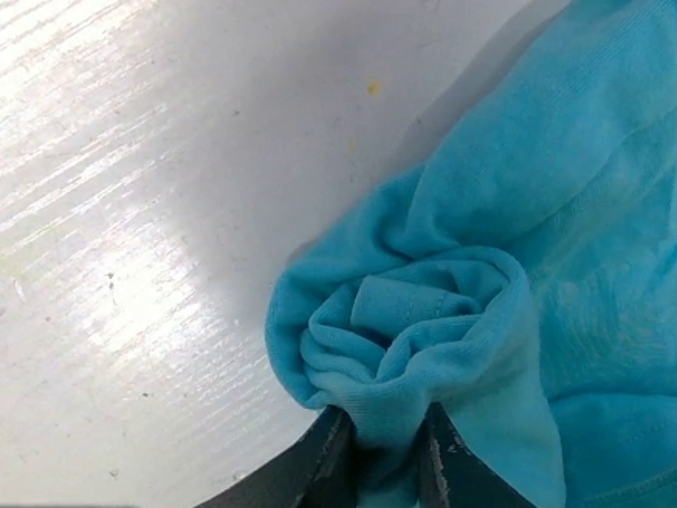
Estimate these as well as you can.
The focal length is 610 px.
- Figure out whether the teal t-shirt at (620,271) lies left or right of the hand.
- Going by the photo, right.
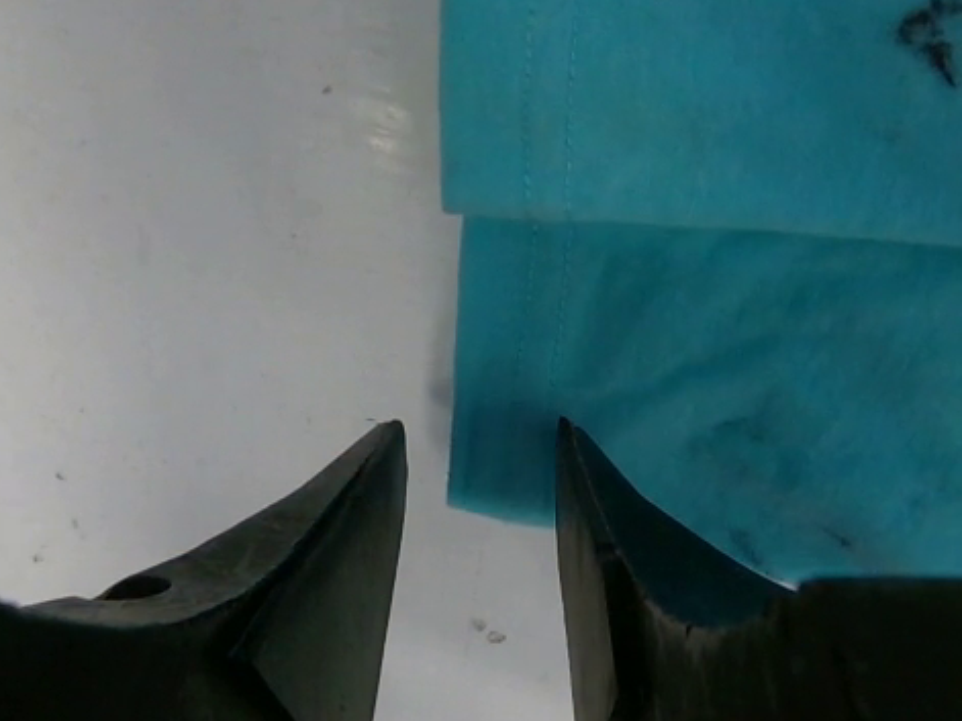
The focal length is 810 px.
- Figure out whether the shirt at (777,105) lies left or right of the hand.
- Going by the photo, right.
